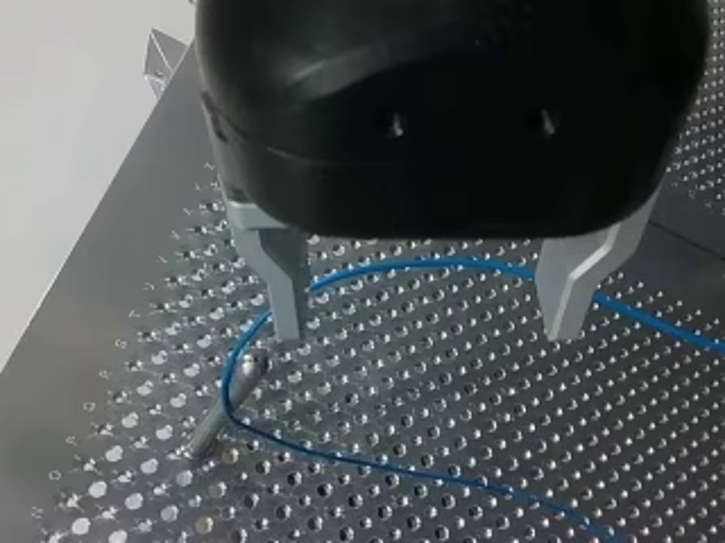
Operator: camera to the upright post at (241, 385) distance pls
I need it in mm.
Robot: It's about 275mm away.
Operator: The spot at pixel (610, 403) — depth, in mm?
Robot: Depth: 512mm.
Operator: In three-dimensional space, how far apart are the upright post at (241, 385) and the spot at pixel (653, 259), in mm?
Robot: About 439mm apart.
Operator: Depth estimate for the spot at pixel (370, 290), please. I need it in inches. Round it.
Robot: Roughly 19in from the viewpoint.
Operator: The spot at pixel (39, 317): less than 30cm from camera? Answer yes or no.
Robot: No.
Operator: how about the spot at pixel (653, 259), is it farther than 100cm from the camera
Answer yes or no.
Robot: No.
